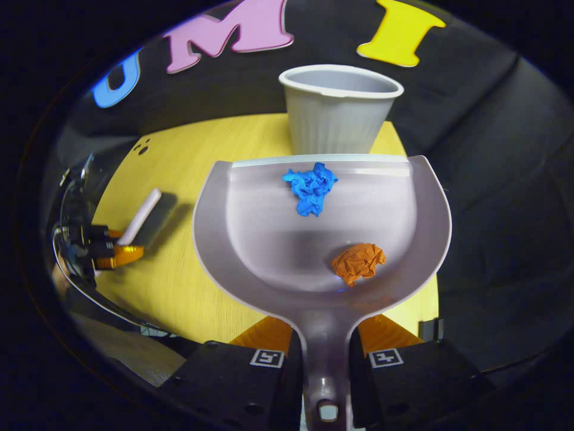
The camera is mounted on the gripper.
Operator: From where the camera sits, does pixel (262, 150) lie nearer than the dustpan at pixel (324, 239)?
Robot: No.
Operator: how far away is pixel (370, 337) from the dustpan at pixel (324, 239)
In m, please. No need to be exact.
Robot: 0.10m.
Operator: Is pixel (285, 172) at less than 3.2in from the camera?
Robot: No.
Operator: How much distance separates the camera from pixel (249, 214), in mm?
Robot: 174mm.
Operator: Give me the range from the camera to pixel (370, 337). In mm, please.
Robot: 79mm.
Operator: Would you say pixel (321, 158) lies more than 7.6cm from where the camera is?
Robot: Yes.
